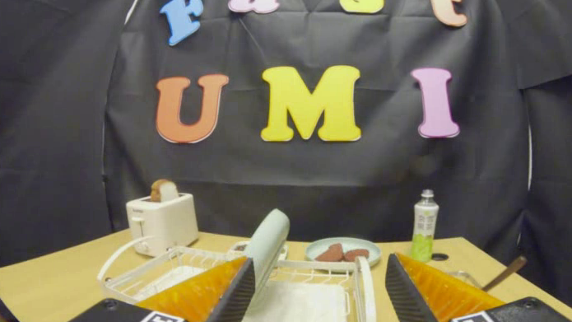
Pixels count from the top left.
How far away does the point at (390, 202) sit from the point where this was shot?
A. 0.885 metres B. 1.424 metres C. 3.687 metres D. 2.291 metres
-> A
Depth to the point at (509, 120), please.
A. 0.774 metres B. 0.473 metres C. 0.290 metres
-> A
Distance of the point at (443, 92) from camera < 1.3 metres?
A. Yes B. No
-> A
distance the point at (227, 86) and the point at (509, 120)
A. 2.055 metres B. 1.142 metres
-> B
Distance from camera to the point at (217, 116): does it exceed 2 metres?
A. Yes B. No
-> B
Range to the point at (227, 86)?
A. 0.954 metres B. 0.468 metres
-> A
